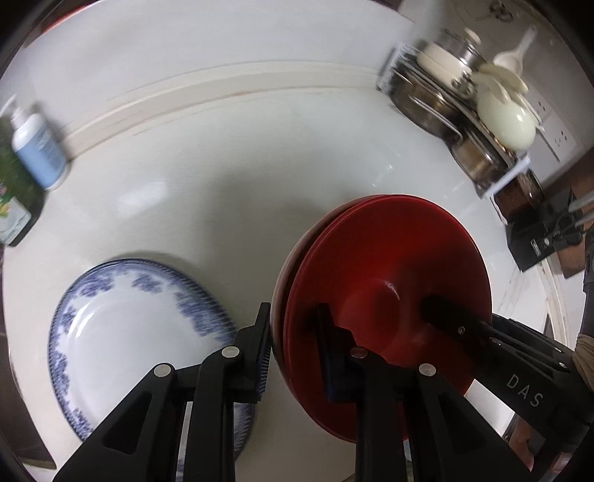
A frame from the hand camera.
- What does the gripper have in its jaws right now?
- It's holding a red round dish, tilted up on its edge.
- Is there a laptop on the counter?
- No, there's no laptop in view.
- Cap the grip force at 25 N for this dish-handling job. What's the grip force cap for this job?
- 25 N
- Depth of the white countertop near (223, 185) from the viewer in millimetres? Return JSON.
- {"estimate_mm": 251}
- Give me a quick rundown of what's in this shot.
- A black gripper is over a white countertop, with a red round dish at its jaws and a white plate with a blue floral rim lying to the left. Pots and other kitchenware sit on a rack at the upper right. Bottles stand at the left edge.
